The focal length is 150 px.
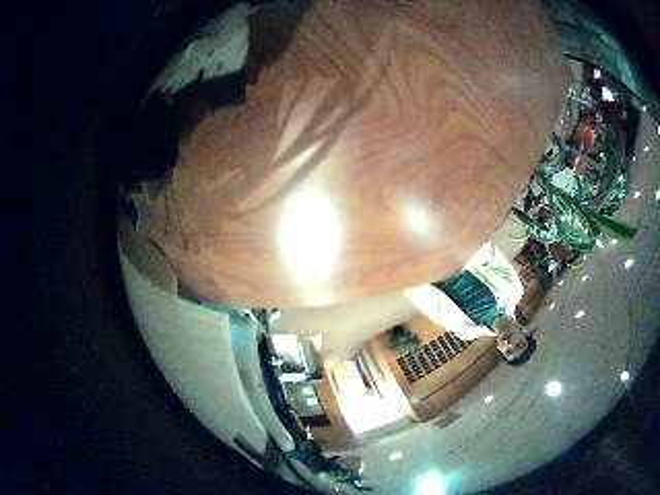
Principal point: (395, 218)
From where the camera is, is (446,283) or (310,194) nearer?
(310,194)

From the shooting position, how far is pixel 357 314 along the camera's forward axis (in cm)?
221.4

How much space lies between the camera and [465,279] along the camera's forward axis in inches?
28.97

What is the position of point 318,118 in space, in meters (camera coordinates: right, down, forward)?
(-0.044, -0.057, 0.073)

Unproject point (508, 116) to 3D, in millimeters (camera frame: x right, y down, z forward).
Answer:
(128, -115, 130)

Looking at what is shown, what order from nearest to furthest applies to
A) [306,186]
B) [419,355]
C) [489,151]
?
[306,186] < [489,151] < [419,355]

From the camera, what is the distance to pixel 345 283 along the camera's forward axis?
182 mm

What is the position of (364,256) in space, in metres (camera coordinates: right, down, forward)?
(-0.035, 0.043, 0.165)

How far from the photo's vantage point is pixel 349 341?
3090 mm

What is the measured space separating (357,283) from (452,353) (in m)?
5.77

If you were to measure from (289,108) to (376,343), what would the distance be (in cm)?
501.4

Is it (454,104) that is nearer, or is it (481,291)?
(454,104)

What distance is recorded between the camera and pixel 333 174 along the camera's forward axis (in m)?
0.10

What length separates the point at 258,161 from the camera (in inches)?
2.75

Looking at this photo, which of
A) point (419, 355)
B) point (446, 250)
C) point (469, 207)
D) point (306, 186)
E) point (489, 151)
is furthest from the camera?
point (419, 355)

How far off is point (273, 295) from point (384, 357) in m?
4.89

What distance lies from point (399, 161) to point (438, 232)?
119 millimetres

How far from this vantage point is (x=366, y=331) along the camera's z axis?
300.6cm

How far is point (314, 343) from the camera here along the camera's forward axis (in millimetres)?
2234

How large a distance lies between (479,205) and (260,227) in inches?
10.01

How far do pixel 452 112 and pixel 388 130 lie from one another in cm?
5.7

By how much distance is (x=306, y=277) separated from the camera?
0.476ft
